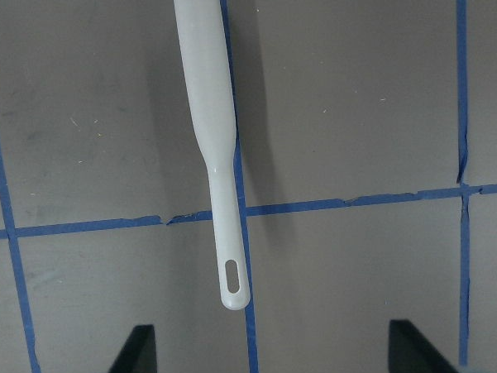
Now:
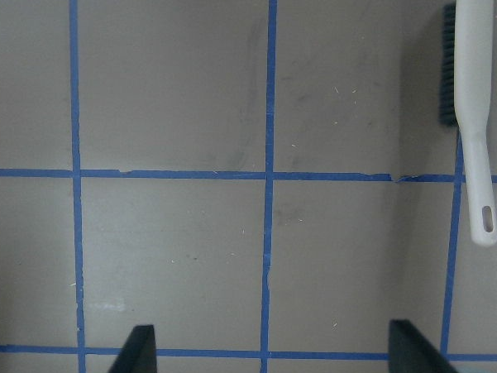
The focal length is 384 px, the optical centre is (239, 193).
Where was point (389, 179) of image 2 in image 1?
[159, 221]
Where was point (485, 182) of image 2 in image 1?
[230, 230]
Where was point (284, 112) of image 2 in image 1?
[14, 156]
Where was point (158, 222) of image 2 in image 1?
out of view
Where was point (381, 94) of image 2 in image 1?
[130, 121]
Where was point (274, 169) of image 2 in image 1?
[16, 225]
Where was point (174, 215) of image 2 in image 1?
out of view
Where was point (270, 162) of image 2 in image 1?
[9, 217]
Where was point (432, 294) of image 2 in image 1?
[233, 348]
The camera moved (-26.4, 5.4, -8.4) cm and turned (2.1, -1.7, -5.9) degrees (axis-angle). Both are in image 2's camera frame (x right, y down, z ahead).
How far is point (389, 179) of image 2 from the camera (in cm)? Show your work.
Match in image 1: (159, 221)
Lens distortion: small
With the camera's turn undone = (159, 221) rotated by (-2.1, 1.7, 5.9) degrees = (167, 227)
Parallax in x = 167 - 389 = -222 px
Pixels from centre = 167 - 239 = -72 px
Depth = (focal length * move right - pixels from centre * move ahead) / parallax = (384 * (-26.4) - (-72) * (-8.4)) / (-222) = (-10137.6 - 604.8) / (-222) = -10742.4 / (-222) = 48.4 cm
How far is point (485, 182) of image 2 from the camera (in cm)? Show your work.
Match in image 1: (230, 230)
Lens distortion: small
With the camera's turn undone = (230, 230) rotated by (-2.1, 1.7, 5.9) degrees = (237, 244)
Parallax in x = 237 - 485 = -248 px
Pixels from centre = 237 - 239 = -2 px
Depth = (focal length * move right - pixels from centre * move ahead) / parallax = (384 * (-26.4) - (-2) * (-8.4)) / (-248) = (-10137.6 - 16.8) / (-248) = -10154.4 / (-248) = 40.9 cm
